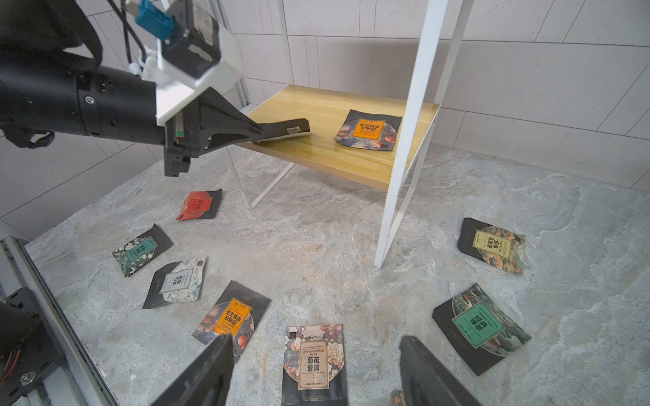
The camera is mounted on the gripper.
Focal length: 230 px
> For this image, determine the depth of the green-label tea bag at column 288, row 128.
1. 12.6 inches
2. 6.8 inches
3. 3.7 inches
1
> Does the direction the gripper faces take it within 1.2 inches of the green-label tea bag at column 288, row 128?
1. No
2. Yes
1
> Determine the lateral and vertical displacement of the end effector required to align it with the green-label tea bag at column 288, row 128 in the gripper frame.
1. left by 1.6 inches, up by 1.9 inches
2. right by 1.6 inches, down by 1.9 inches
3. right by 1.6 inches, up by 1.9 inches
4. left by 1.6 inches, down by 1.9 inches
1
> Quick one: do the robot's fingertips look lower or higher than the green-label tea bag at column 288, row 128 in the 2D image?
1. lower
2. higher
1
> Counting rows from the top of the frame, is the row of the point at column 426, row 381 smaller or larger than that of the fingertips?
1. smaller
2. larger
2
